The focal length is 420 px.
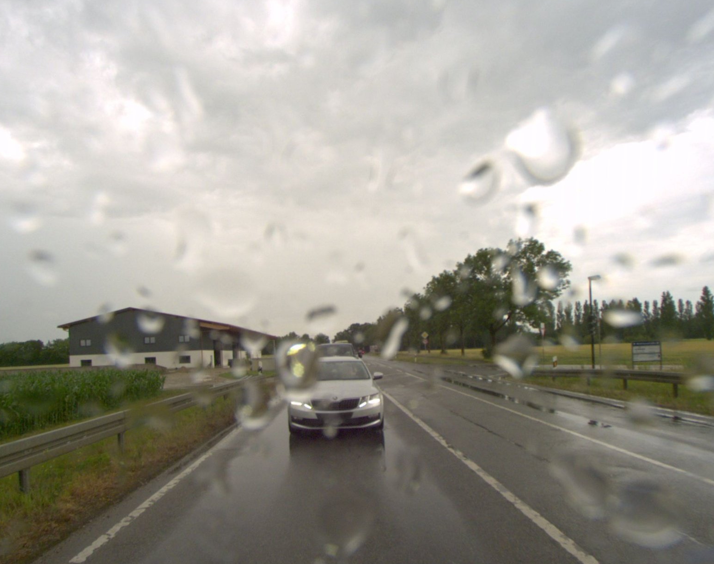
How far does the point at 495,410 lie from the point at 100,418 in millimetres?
14328

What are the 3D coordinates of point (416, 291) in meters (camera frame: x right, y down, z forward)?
(10.91, 2.18, 79.41)

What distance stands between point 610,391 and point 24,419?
60.4ft

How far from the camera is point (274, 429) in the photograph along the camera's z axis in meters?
8.59

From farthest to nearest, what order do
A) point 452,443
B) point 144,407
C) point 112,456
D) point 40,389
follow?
1. point 144,407
2. point 40,389
3. point 452,443
4. point 112,456

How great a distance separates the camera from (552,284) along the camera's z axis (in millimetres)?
43914

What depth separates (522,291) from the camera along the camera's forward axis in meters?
44.9

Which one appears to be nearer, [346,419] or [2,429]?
[346,419]

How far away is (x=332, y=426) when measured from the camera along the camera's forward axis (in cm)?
680

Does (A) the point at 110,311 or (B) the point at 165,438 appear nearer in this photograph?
(B) the point at 165,438

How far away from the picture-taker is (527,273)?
43979mm

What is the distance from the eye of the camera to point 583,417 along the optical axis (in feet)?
30.5

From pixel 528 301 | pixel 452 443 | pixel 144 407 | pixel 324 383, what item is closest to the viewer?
pixel 452 443

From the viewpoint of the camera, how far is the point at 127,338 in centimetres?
6786

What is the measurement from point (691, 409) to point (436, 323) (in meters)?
52.0

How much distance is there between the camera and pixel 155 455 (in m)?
6.07

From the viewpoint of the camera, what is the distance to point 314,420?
6773mm

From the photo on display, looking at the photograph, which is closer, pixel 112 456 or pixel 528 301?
pixel 112 456

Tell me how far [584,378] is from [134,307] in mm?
69808

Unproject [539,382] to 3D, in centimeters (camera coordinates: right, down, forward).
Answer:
(746, 415, 1714)

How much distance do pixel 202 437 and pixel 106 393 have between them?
1234 cm

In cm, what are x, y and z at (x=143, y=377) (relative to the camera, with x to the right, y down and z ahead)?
(-1176, 518, 2203)

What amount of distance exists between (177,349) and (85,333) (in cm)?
1561
